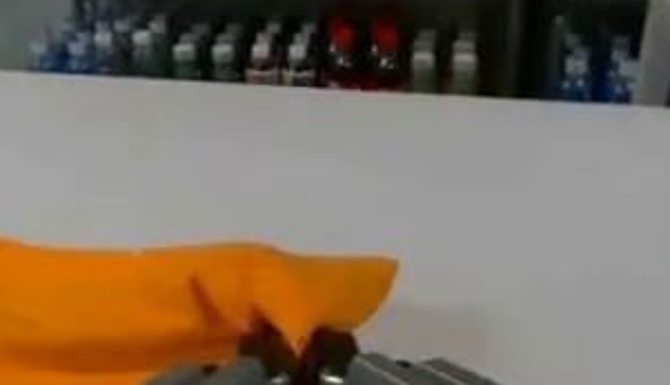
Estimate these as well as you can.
depth of the cloth located at (x=5, y=368)
(Unit: metres) Tell me briefly. -> 0.265 m from the camera.
depth of the spot at pixel (x=562, y=252)
(Unit: metres) Tell me briefly. -> Around 0.371 m.
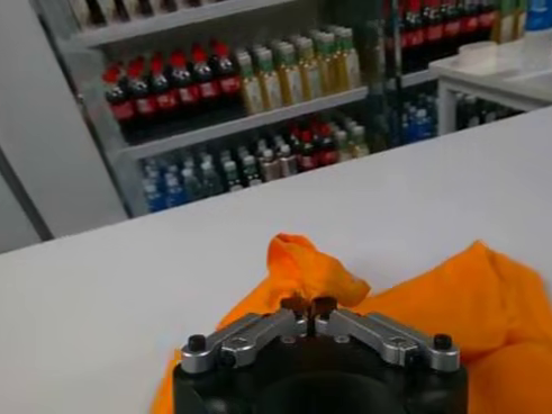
depth of the spot at pixel (x=513, y=269)
(Unit: metres) Tell me briefly. -> 0.351 m from the camera.
depth of the T-shirt located at (x=464, y=304)
(Unit: metres) Tell me briefly. -> Around 0.330 m.
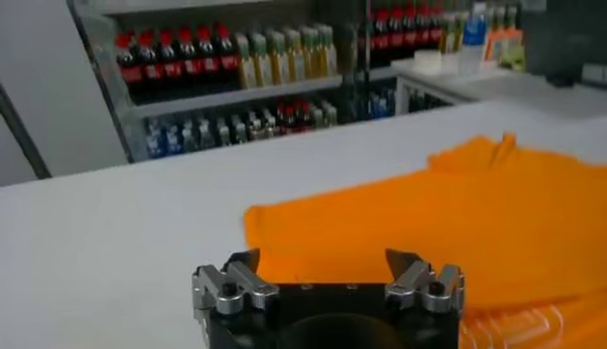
depth of the T-shirt located at (x=456, y=223)
(Unit: metres) Tell me briefly. -> 0.393 m from the camera.
depth of the spot at pixel (x=373, y=50)
(Unit: metres) Tell me briefly. -> Around 1.383 m.
